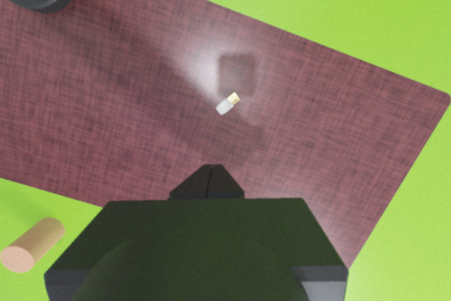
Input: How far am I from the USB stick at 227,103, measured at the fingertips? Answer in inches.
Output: That's about 4.9 in.
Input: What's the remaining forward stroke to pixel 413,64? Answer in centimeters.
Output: Approx. 13.0 cm.
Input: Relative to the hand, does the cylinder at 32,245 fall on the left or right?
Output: It's left for the cylinder at 32,245.
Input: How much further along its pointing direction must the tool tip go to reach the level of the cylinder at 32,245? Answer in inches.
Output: 3.0 in more.
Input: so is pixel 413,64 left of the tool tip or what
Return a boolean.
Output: false
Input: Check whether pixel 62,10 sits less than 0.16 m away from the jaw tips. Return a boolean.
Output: false
